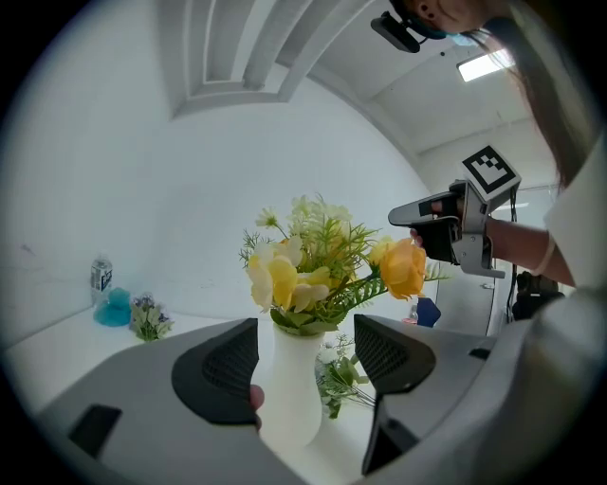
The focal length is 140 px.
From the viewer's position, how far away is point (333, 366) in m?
0.244

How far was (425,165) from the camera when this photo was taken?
2.074m

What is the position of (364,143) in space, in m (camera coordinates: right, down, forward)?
(0.501, -0.880, 1.031)

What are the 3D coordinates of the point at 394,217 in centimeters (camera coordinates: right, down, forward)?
(14.1, -4.5, 20.8)

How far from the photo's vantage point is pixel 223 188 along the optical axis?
524 mm

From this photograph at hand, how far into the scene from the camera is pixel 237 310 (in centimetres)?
52.9

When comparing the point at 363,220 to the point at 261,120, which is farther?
the point at 363,220

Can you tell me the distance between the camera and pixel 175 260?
16.78 inches

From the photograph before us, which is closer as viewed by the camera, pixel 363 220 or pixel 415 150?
pixel 363 220

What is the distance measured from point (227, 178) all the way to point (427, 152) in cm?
344.0

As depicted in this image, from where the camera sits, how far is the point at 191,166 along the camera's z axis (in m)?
0.454

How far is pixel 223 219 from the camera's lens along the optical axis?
1.716ft

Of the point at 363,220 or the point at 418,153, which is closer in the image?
the point at 363,220

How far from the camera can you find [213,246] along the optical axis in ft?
1.644

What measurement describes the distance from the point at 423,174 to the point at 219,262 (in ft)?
10.992

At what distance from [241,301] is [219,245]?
9.63 inches

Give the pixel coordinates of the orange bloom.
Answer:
[403, 268]

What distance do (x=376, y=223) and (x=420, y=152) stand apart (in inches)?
104.84

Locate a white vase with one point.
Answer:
(289, 393)
